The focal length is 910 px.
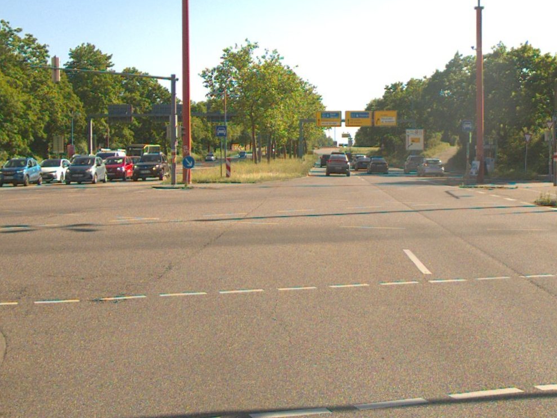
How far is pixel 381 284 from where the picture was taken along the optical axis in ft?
37.3

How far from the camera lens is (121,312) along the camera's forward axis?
9403 millimetres

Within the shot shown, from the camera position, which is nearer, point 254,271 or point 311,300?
point 311,300

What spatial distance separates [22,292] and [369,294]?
13.3 feet

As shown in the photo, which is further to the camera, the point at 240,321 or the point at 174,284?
the point at 174,284

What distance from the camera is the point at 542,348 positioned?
294 inches

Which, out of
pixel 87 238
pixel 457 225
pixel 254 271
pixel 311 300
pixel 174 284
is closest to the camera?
pixel 311 300

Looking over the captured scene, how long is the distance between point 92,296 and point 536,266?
6347mm

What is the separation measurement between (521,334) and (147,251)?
796cm

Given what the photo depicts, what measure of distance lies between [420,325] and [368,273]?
3743 millimetres

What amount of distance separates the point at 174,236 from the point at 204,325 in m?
9.03

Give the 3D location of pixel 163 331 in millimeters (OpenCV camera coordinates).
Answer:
(-1046, 1054, 8435)

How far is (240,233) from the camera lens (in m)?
18.4

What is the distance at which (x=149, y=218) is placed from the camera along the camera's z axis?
22.3 m

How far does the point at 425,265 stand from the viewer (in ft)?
43.5

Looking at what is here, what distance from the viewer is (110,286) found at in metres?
11.2

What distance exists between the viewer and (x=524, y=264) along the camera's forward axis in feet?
43.7

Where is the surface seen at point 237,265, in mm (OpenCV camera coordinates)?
(-586, 764, 13146)

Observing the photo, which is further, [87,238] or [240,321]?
[87,238]

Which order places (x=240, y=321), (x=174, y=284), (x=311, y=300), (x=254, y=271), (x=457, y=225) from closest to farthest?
(x=240, y=321), (x=311, y=300), (x=174, y=284), (x=254, y=271), (x=457, y=225)

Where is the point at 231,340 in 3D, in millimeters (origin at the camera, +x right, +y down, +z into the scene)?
(-402, 1080, 7997)

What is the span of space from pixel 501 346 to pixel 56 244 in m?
10.2

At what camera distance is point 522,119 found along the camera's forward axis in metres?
73.7
